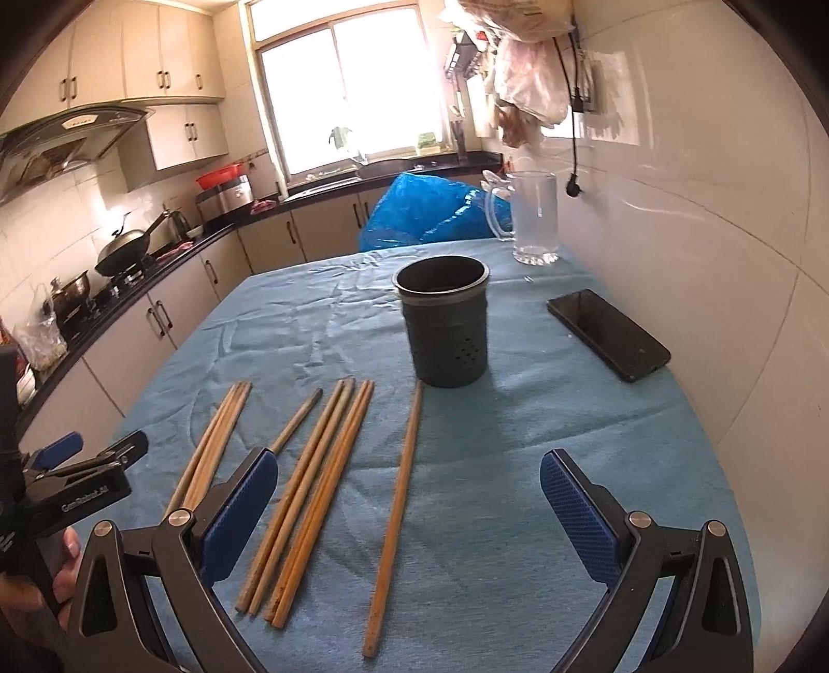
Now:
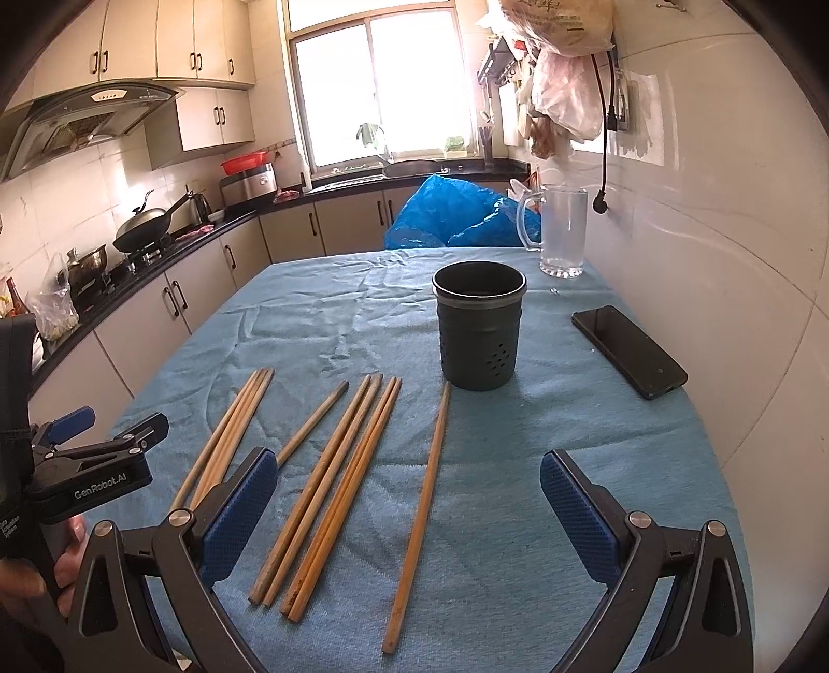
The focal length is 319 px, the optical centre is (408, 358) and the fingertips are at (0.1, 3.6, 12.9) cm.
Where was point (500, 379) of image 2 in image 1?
[472, 373]
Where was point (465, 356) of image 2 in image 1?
[433, 353]
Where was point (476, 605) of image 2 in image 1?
[456, 606]
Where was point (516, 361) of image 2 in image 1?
[489, 353]
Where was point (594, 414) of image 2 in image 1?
[574, 402]
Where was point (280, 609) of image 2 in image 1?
[264, 616]
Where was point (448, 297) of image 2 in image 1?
[410, 296]
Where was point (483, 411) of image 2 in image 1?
[456, 408]
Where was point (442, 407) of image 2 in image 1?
[415, 407]
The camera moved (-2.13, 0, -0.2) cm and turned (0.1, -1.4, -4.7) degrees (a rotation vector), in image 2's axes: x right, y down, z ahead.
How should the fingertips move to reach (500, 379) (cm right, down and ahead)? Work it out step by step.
Match in image 1: (472, 373)
Lens distortion: too large to triangulate
Depth by eye ≈ 28.8 cm
Right of the camera ≈ 8.5 cm
Down from the camera ≈ 1.9 cm
Offset = (right, down, depth) - fingertips = (8.5, 1.9, 28.8) - (0.1, 3.6, 12.9) = (8.4, -1.7, 15.9) cm
Between the fingers? no
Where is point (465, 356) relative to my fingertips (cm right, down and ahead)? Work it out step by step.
Match in image 1: (433, 353)
Lens distortion: small
Corrected for the turn = (433, 353) rotated by (-0.1, 1.4, 4.7) degrees = (441, 356)
Disparity in x = 441 - 465 = -24 px
Pixels from centre = 441 - 408 = 33 px
Depth = (focal length · move right - pixels from centre · move ahead) / disparity = (319 · (-2.13) - 33 · (-0.2)) / (-24) = (-679.47 - (-6.6)) / (-24) = -672.87 / (-24) = 28.0 cm
Right of the camera = (x - centre x) · depth / focal length = (465 - 408) · 28.0 / 319 = 5.0 cm
Down from the camera = (y - centre y) · depth / focal length = (356 - 358) · 28.0 / 319 = -0.2 cm
Offset = (right, down, depth) - fingertips = (5.0, -0.2, 28.0) - (0.1, 3.6, 12.9) = (4.9, -3.8, 15.1) cm
Between the fingers? no
